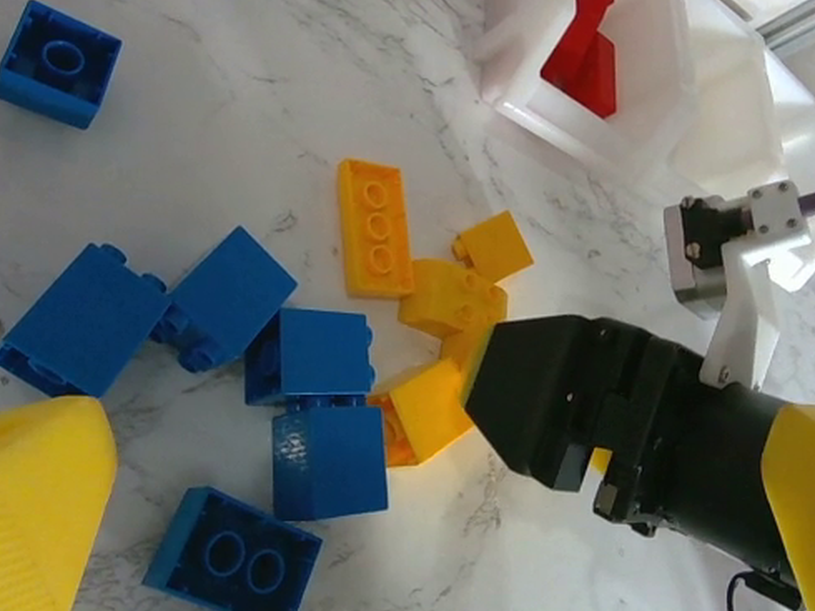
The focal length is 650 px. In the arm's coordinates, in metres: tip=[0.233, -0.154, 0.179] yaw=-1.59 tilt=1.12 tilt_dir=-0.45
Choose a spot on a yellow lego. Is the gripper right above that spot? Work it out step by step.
Yellow lego: pixel (376, 255)
Going straight down, the gripper lands at: (103, 485)
Gap right in the picture ≈ 0.096 m
Gap up in the picture ≈ 0.106 m
Picture right, in the arm's axes = (cos(yaw), sin(yaw)) = (cos(-1.59), sin(-1.59)) = (-0.019, -1.000)
Picture up, in the arm's axes = (-sin(yaw), cos(yaw)) = (1.000, -0.019)
Move = gap right · picture right + gap up · picture up = 0.096 · (-0.019, -1.000) + 0.106 · (1.000, -0.019) = (0.104, -0.098) m
Goal = tip + move = (0.233, -0.154) + (0.104, -0.098) = (0.337, -0.252) m
Distance to move = √(0.104² + (-0.098)²) = 0.143 m
Lined up (within 0.02 m)? 0.143 ≥ 0.02, so no
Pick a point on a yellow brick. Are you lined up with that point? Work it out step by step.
Yellow brick: pixel (451, 302)
Going straight down, the gripper lands at: (103, 485)
Gap right in the picture ≈ 0.133 m
Gap up in the picture ≈ 0.090 m
Picture right, in the arm's axes = (cos(yaw), sin(yaw)) = (cos(-1.59), sin(-1.59)) = (-0.019, -1.000)
Picture up, in the arm's axes = (-sin(yaw), cos(yaw)) = (1.000, -0.019)
Move = gap right · picture right + gap up · picture up = 0.133 · (-0.019, -1.000) + 0.090 · (1.000, -0.019) = (0.087, -0.135) m
Goal = tip + move = (0.233, -0.154) + (0.087, -0.135) = (0.320, -0.289) m
Distance to move = √(0.087² + (-0.135)²) = 0.161 m
Lined up (within 0.02 m)? 0.161 ≥ 0.02, so no
